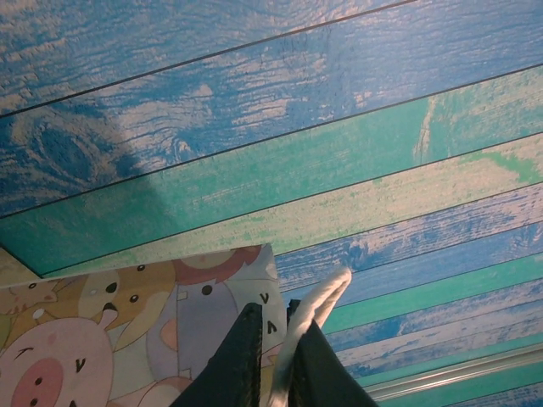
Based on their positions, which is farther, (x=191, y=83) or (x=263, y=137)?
(x=263, y=137)

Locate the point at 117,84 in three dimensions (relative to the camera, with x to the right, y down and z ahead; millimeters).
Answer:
(-131, -101, 278)

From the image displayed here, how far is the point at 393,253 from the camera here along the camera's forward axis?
52.1cm

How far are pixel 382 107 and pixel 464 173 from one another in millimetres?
174

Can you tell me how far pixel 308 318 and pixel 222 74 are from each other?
0.258 m

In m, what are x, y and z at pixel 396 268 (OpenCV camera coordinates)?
(0.206, 0.107, 0.551)

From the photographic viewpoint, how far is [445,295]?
641mm

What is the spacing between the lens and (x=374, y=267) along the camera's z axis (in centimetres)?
53.8

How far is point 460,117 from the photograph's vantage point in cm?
36.8

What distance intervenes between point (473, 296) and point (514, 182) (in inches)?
11.92

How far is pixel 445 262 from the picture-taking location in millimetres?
564

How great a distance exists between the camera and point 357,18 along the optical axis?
0.910 feet

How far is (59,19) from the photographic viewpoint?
0.786 feet

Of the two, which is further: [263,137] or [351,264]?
[351,264]

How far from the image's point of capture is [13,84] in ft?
0.861

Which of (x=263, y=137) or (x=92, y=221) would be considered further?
(x=92, y=221)

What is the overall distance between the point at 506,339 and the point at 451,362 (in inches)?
5.90
